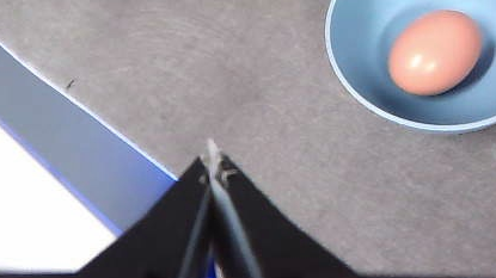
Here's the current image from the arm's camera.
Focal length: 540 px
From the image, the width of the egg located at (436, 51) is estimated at 6 centimetres.
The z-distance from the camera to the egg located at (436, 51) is 30 centimetres.
